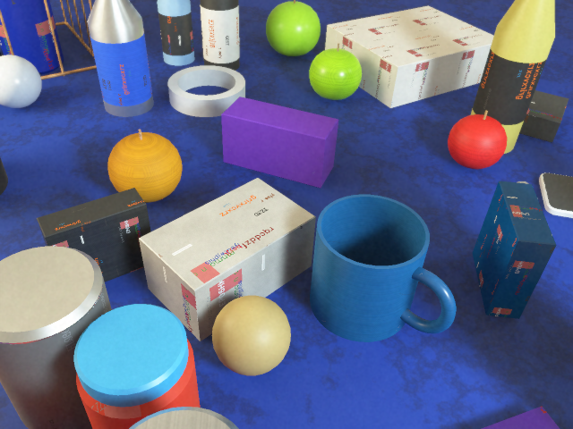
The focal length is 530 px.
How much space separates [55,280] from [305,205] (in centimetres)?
28.8

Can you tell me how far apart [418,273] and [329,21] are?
693mm

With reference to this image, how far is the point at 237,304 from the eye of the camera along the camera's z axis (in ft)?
1.217

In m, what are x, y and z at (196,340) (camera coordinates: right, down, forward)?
(-0.070, 0.098, 0.411)

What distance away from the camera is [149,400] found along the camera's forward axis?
0.272 m

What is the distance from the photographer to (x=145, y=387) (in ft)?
0.871

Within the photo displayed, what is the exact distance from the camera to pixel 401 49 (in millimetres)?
715

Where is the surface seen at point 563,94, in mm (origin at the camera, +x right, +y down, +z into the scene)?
(400, -174, 764)

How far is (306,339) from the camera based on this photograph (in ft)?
1.366

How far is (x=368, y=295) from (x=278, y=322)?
0.068 metres

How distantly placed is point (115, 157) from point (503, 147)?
406 mm

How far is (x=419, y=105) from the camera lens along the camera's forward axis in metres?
0.722

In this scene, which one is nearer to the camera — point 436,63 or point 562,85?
point 436,63

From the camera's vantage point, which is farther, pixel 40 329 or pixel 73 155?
pixel 73 155

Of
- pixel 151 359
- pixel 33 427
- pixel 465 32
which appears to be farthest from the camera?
pixel 465 32

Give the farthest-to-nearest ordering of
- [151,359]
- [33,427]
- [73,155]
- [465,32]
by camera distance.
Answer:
[465,32] > [73,155] > [33,427] > [151,359]

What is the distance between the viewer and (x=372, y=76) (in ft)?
2.367

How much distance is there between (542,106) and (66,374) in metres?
0.623

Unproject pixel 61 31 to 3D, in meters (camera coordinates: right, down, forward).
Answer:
(-0.370, -0.301, 0.869)

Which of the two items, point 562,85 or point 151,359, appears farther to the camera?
point 562,85

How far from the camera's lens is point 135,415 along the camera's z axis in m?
0.273

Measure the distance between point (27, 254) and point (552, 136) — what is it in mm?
601

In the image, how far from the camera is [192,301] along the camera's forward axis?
38.4cm
